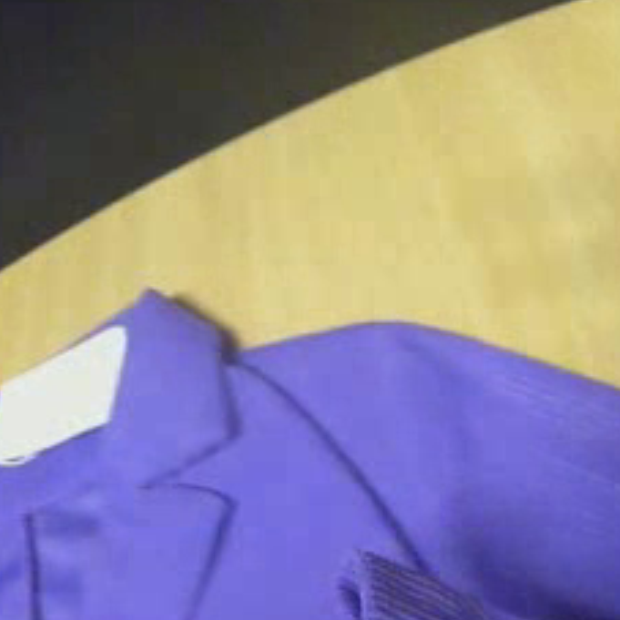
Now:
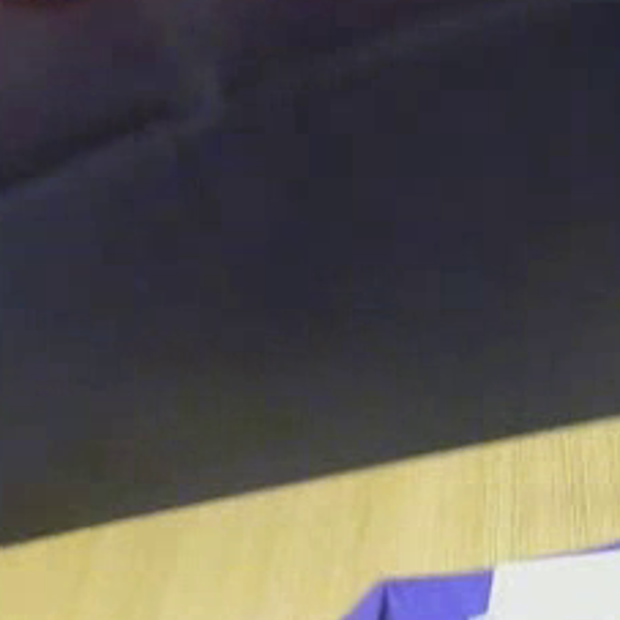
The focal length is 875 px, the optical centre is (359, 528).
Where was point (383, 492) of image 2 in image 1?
out of view
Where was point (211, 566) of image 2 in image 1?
out of view
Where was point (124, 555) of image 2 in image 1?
out of view
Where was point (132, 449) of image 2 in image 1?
out of view
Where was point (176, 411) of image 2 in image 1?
out of view
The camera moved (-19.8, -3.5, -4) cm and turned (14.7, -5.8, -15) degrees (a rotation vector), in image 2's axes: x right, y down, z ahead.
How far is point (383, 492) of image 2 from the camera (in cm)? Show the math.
In image 1: out of view, so can't triangulate
Depth ≈ 56.7 cm
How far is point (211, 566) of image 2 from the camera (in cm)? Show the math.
In image 1: out of view, so can't triangulate
Depth ≈ 59.0 cm
